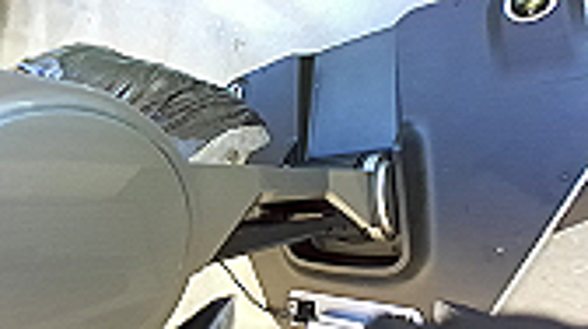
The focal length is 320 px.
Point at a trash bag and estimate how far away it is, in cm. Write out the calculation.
Pixel: (211, 127)
Opposite edges: (62, 49), (255, 147)
Span in pixels = √((255 − 62)² + (147 − 49)²) = 216 px
Actual span ≈ 26.4 cm
Distance from the camera = focal length × actual span ÷ span in pixels = 320 × 26.4 ÷ 216 = 39.1 cm
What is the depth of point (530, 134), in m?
0.38
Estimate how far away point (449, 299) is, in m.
0.41
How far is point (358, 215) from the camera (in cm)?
40.8
